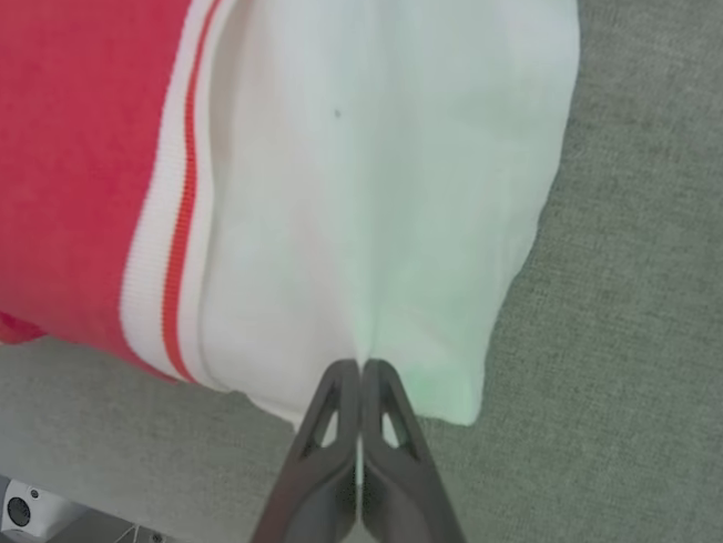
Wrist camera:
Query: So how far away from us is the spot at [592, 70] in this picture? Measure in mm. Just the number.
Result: 144
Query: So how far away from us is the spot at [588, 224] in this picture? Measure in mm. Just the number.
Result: 149
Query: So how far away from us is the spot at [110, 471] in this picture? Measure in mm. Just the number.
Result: 199
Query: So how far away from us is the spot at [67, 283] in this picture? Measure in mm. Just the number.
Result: 120
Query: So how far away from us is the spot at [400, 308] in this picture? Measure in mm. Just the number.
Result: 118
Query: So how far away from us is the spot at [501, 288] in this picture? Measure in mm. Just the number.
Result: 149
